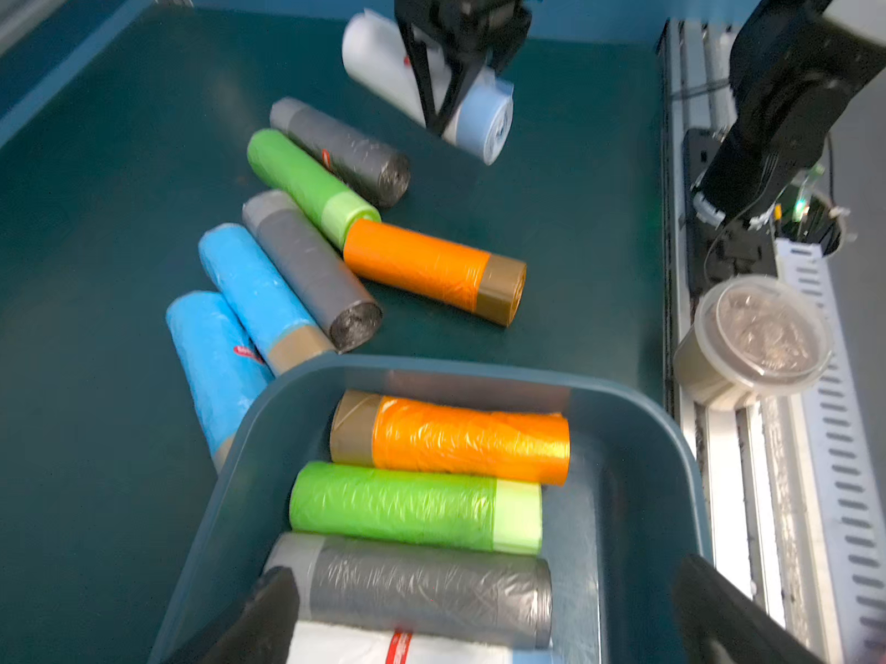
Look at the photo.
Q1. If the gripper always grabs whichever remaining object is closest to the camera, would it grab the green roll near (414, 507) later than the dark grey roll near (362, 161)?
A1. No

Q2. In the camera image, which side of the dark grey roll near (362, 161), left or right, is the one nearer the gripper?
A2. Right

